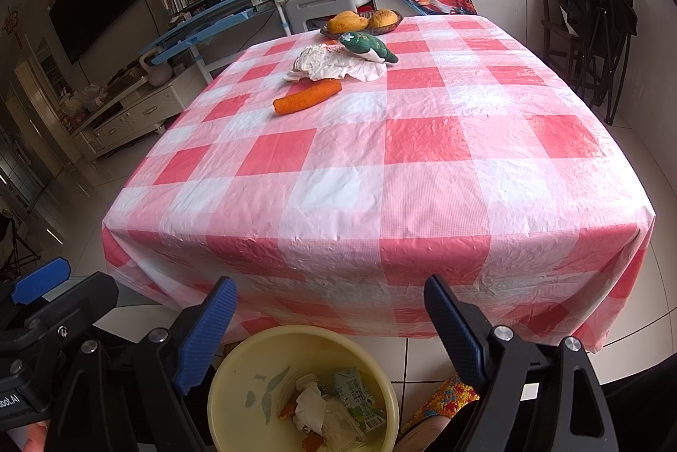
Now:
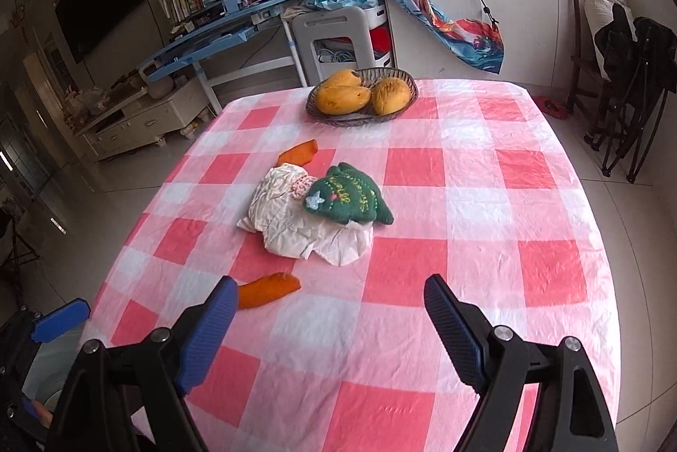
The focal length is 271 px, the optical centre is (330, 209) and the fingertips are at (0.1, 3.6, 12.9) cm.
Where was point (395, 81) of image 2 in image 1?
[385, 11]
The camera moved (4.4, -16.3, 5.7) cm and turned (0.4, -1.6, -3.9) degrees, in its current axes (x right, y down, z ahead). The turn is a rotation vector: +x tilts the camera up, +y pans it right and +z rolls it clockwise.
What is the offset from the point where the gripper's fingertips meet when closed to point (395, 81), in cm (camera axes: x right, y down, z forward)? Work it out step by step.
Match in image 1: (385, 11)
Lens distortion: too large to triangulate
Estimated depth ≈ 28.8 cm
Right of the camera ≈ 7.6 cm
Down from the camera ≈ -15.1 cm
Offset = (right, down, depth) − fingertips = (7.6, -15.1, 28.8) − (0.1, 3.6, 12.9) = (7.5, -18.7, 15.9) cm
Between the fingers? no
